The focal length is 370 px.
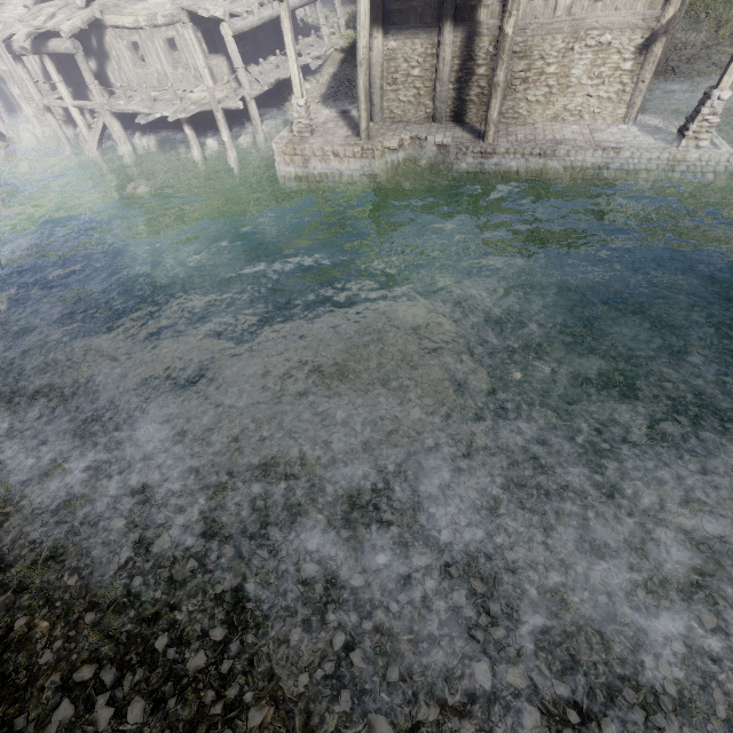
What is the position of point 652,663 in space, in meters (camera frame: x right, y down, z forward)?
(3.44, 3.58, 4.41)

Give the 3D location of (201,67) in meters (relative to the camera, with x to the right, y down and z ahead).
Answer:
(-7.58, -13.73, 16.80)

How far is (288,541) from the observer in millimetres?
5746

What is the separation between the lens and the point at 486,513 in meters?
5.90

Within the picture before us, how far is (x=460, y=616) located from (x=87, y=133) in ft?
88.1

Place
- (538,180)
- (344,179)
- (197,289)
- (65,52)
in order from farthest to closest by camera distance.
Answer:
(65,52) → (344,179) → (538,180) → (197,289)

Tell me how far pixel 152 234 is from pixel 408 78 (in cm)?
1172

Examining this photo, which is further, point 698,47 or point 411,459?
point 698,47

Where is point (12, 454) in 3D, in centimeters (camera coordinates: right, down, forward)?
(-717, 177, 741)

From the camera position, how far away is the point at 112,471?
6973mm

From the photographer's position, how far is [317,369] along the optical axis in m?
8.62

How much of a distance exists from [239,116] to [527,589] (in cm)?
2365

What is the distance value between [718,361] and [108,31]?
1061 inches

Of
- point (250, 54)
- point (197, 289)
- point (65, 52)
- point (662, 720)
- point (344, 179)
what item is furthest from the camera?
point (250, 54)

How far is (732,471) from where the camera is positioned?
6.19 m

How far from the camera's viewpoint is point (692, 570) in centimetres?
515

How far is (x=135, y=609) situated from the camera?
16.7 feet

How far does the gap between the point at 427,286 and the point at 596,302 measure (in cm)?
431

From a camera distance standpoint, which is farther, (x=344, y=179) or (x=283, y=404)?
(x=344, y=179)

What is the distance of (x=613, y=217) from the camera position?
460 inches

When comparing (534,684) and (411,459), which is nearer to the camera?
(534,684)

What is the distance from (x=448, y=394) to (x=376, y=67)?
540 inches

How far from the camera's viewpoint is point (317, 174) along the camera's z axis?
15172mm
